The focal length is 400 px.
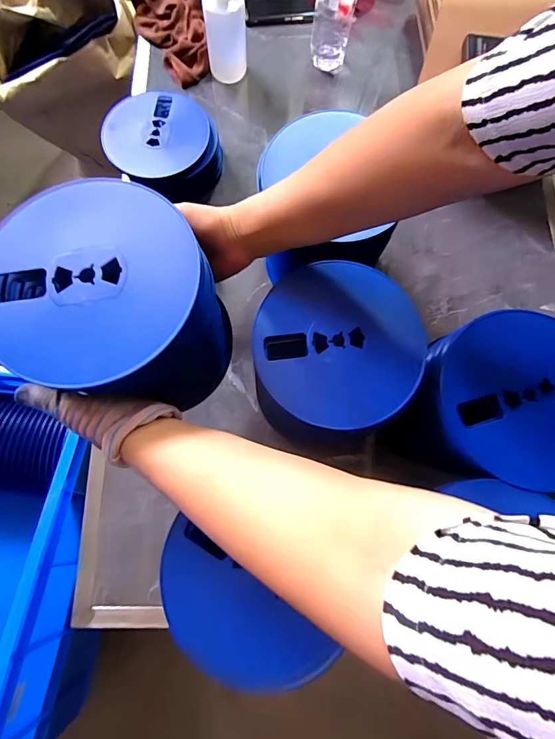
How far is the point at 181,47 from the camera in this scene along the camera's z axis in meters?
0.712

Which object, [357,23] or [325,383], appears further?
[357,23]

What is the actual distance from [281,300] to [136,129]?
0.453m

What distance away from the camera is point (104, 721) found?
1317 mm

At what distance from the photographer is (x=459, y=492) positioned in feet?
1.347

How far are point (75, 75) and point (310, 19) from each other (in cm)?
50.4

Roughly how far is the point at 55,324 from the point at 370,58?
855 mm

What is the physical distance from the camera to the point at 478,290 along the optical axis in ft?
2.222

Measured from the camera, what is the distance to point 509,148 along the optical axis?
225mm

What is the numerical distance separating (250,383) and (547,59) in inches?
20.04

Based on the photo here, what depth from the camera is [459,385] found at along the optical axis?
407 mm

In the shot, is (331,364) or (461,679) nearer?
(461,679)

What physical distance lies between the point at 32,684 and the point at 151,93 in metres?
0.958

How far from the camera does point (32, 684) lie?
64.0 cm

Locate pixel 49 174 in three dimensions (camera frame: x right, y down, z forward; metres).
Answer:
(-0.730, -0.630, 1.189)

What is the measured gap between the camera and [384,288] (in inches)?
16.51

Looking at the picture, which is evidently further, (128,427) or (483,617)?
(128,427)

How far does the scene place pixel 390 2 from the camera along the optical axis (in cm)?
78.9

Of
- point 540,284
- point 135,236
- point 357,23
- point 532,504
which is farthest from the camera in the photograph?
point 357,23

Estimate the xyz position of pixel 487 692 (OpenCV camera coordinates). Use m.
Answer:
(0.070, 0.107, 0.146)

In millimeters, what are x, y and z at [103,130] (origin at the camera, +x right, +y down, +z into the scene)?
(-286, -394, 606)

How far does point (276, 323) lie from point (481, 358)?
21.6 cm

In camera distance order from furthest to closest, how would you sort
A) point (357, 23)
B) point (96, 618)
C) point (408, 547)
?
point (357, 23), point (96, 618), point (408, 547)
